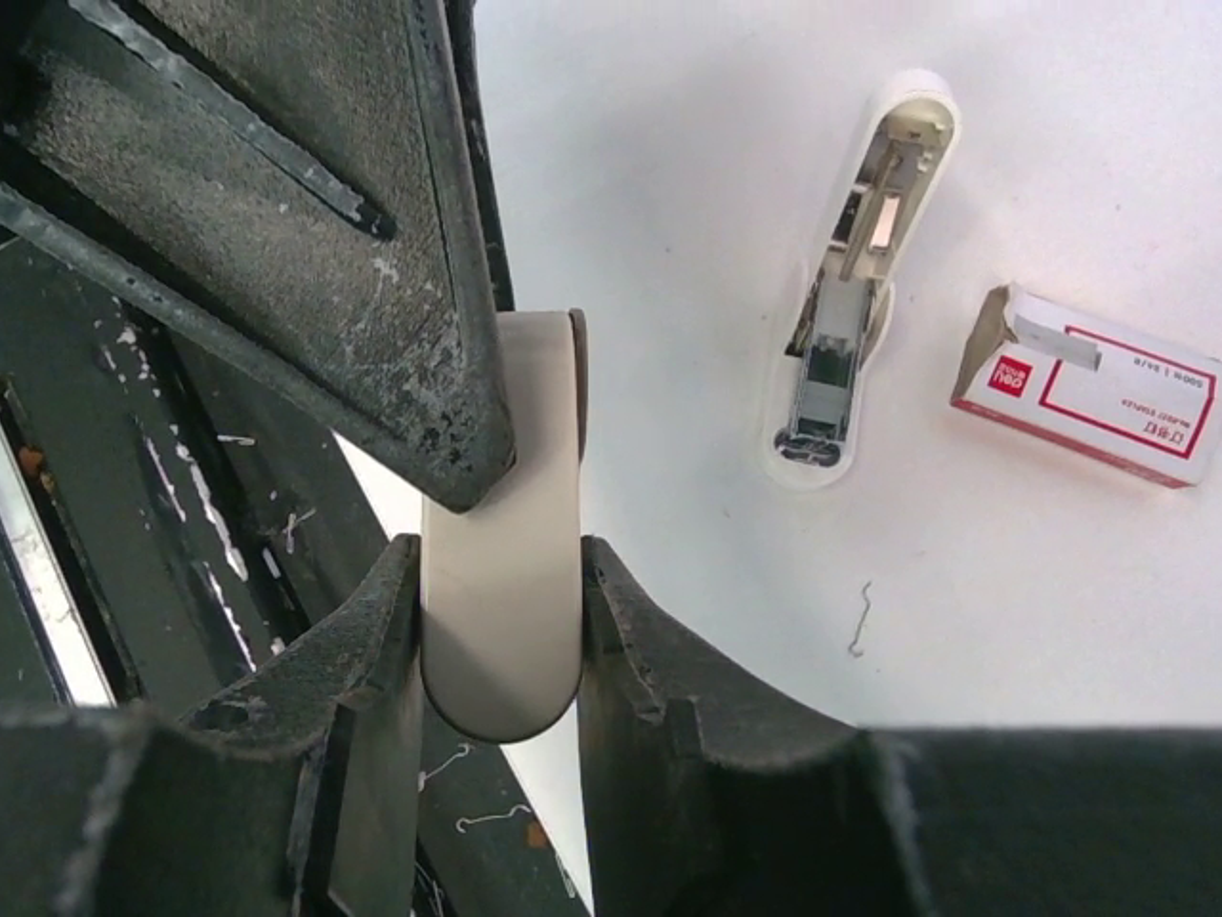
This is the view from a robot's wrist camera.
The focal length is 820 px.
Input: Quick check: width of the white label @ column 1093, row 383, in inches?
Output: 1.5 in
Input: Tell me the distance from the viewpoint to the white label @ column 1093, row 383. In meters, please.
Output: 0.232 m
